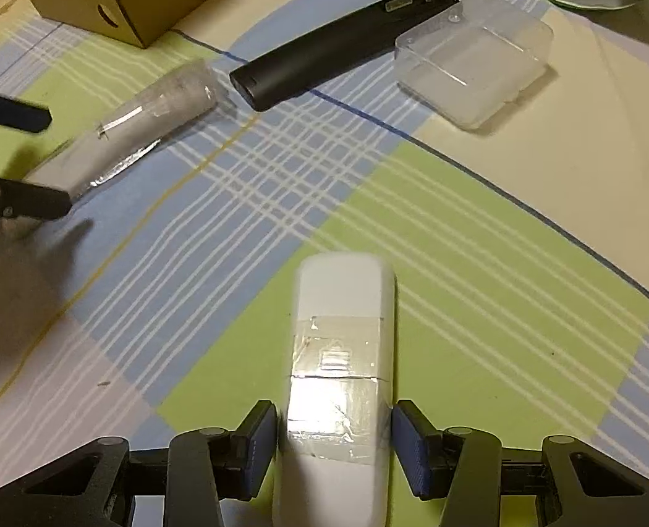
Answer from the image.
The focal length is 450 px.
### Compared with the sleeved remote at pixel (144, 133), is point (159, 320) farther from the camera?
Nope.

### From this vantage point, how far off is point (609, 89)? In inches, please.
Approx. 8.8 inches.

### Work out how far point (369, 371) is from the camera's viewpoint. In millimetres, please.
Approx. 140 millimetres.

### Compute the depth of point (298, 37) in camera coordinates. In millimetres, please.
Approx. 255 millimetres.

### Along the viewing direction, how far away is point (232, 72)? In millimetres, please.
Approx. 247 millimetres.

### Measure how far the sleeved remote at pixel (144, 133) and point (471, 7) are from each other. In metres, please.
Approx. 0.216 metres.

